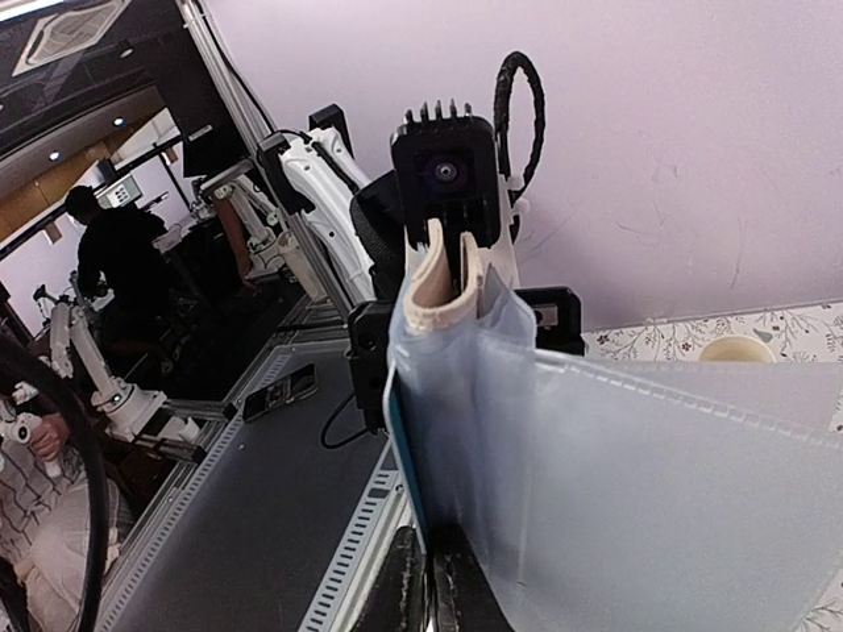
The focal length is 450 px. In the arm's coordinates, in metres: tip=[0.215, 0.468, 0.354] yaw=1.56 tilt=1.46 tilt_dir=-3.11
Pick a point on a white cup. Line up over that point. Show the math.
White cup: pixel (730, 348)
Going straight down, the gripper lands at: (429, 543)
Gap right in the picture ≈ 0.253 m
Gap up in the picture ≈ 0.268 m
Picture right, in the arm's axes = (cos(yaw), sin(yaw)) = (cos(1.56), sin(1.56)) = (0.011, 1.000)
Picture up, in the arm's axes = (-sin(yaw), cos(yaw)) = (-1.000, 0.011)
Move = gap right × picture right + gap up × picture up = 0.253 × (0.011, 1.000) + 0.268 × (-1.000, 0.011) = (-0.265, 0.256) m
New position = tip + move = (0.215, 0.468) + (-0.265, 0.256) = (-0.050, 0.724) m
Distance to move = √((-0.265)² + 0.256²) = 0.368 m
Lined up before moving (within 0.02 m)? 0.368 ≥ 0.02, so no
